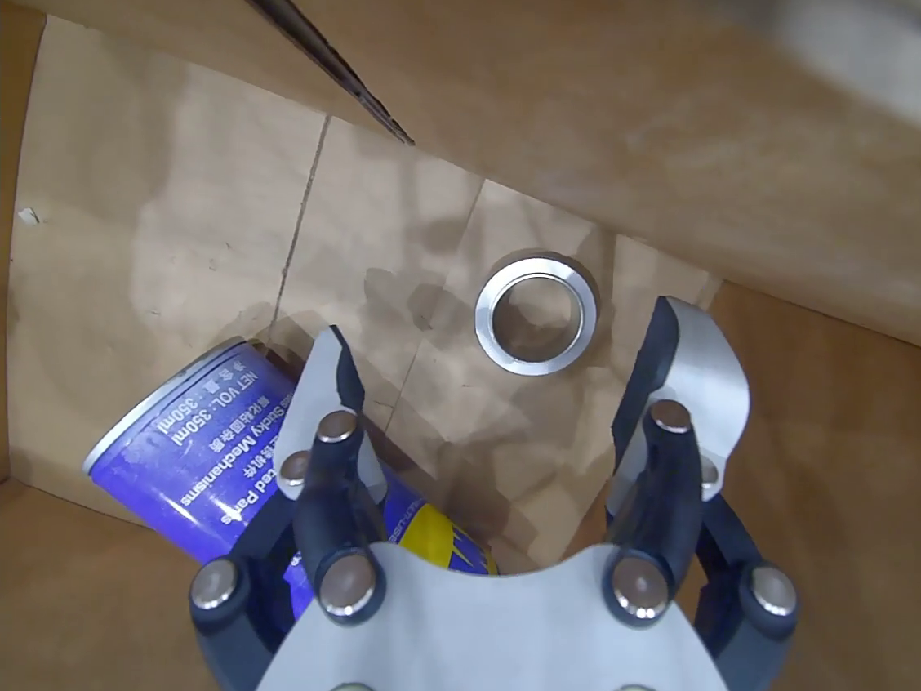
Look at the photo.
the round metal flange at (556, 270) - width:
55 millimetres.
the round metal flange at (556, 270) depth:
174 millimetres.
